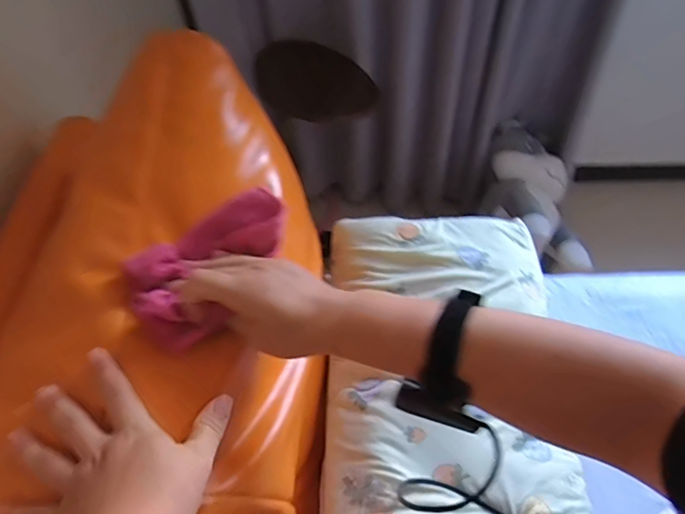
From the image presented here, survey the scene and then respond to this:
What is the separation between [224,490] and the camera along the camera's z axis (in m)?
0.362

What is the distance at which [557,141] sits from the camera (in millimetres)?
1751

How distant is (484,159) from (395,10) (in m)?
0.588

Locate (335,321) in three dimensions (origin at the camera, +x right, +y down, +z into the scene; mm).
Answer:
(-5, 47, 368)

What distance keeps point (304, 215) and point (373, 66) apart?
1.015 metres

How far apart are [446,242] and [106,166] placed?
1.325ft

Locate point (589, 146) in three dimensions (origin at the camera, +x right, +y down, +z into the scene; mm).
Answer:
(824, -370, 1705)

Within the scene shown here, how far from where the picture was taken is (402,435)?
530 mm

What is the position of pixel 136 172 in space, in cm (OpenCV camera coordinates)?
(-18.8, -7.8, 46.5)

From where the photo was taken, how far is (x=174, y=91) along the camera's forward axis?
1.650 feet

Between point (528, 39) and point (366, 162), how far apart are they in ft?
2.034

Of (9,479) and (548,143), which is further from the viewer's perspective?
(548,143)

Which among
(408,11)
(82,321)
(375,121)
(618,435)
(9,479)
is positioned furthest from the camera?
(375,121)

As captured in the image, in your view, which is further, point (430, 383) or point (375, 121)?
point (375, 121)

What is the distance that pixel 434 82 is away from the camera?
152.1cm

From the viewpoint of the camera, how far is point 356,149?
173.3 centimetres

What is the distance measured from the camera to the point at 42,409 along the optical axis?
36.5cm

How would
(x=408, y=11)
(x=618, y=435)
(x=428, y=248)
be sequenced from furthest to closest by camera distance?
(x=408, y=11), (x=428, y=248), (x=618, y=435)

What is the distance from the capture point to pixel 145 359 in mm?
384

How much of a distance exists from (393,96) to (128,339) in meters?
1.354

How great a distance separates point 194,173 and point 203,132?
49mm

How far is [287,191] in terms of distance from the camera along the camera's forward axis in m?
0.598

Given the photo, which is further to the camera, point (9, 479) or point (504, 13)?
point (504, 13)
